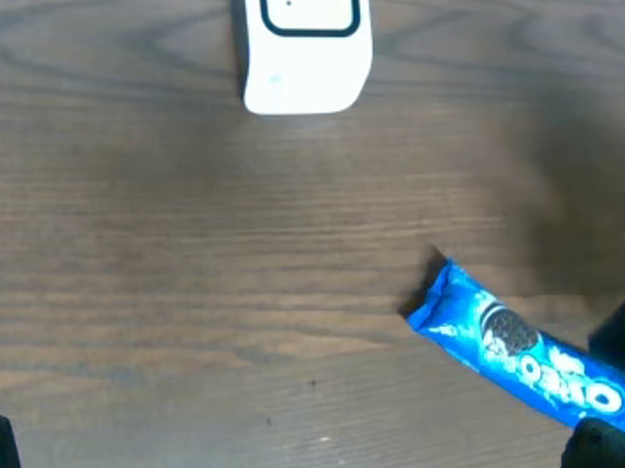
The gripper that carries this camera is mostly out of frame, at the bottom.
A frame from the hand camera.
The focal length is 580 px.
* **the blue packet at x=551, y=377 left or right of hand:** Right
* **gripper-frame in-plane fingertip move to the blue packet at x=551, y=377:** Right: 6.6 in; down: 6.4 in
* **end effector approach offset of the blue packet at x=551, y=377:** 8.6 in
